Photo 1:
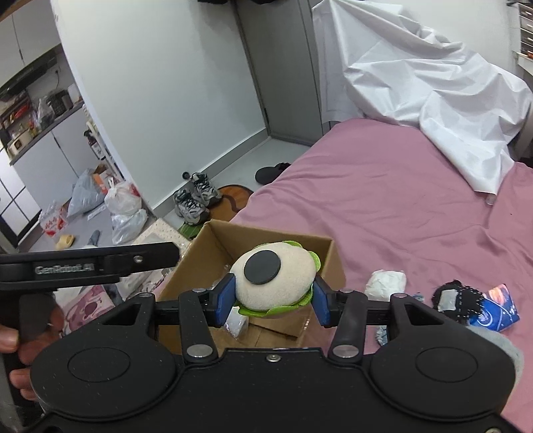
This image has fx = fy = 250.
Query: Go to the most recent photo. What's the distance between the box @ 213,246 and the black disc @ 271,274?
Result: 18.0 cm
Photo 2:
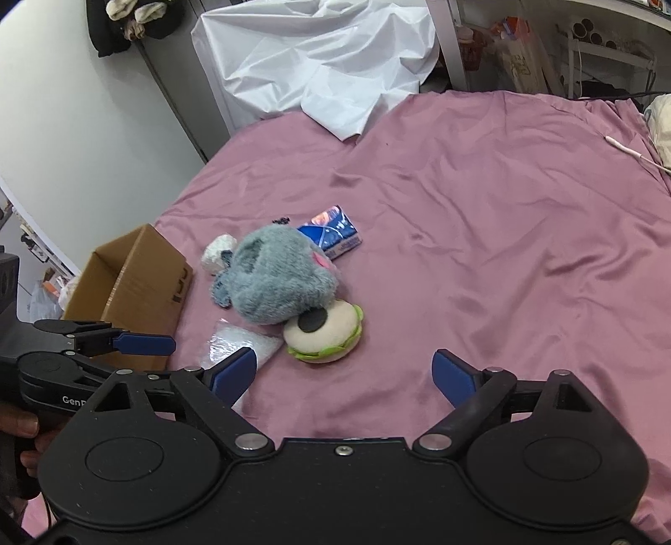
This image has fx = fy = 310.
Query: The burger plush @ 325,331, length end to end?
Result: 6.5 cm
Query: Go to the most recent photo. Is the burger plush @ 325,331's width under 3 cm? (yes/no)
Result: no
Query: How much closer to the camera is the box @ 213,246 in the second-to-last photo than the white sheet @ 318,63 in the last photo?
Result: 35.9 cm
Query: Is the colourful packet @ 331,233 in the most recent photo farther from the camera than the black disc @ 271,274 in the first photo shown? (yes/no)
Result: yes
